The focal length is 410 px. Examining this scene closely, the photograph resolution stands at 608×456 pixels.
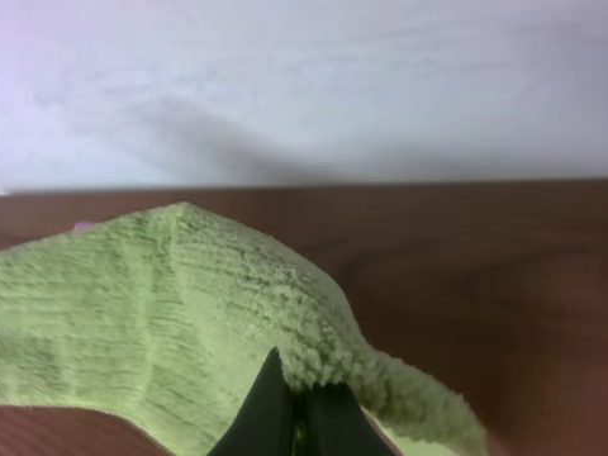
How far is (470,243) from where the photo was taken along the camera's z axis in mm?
369

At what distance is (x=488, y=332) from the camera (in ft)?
1.076

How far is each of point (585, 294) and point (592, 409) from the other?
83mm

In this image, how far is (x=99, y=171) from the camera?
589 mm

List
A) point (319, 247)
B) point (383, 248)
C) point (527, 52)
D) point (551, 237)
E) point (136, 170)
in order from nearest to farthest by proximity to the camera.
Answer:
1. point (527, 52)
2. point (551, 237)
3. point (383, 248)
4. point (319, 247)
5. point (136, 170)

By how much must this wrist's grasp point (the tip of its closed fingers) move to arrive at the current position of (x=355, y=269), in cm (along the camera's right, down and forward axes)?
(5.2, 0.5, 30.3)

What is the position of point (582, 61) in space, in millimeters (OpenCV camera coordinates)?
(186, -112, 277)

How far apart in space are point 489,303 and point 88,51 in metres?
0.434

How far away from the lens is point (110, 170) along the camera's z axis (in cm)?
57.7

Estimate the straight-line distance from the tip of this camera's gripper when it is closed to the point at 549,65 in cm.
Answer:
29.6

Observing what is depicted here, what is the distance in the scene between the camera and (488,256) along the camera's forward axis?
35.7 cm

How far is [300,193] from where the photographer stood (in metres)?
0.471

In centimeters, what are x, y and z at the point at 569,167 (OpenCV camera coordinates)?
(22.8, -5.2, 35.5)

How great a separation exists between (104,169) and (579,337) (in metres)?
0.583

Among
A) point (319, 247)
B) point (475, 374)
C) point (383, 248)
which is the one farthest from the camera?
point (319, 247)

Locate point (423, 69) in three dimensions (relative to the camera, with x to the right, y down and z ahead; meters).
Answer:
(0.091, -0.122, 0.315)

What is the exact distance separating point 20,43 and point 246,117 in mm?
240

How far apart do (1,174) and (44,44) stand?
0.400m

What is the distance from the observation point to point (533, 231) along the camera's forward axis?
353 mm

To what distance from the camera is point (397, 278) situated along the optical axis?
37.7 centimetres

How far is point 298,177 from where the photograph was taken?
47.5 cm

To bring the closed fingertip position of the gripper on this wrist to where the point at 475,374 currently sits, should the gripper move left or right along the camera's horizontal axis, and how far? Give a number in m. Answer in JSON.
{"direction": "right", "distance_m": 0.134}

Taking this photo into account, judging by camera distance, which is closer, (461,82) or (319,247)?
(461,82)

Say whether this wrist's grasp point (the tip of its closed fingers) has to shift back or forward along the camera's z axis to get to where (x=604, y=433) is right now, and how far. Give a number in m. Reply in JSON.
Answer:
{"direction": "forward", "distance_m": 0.178}

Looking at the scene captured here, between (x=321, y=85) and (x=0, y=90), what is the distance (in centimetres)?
40.3

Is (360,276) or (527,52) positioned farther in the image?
(360,276)

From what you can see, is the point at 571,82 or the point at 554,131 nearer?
the point at 571,82
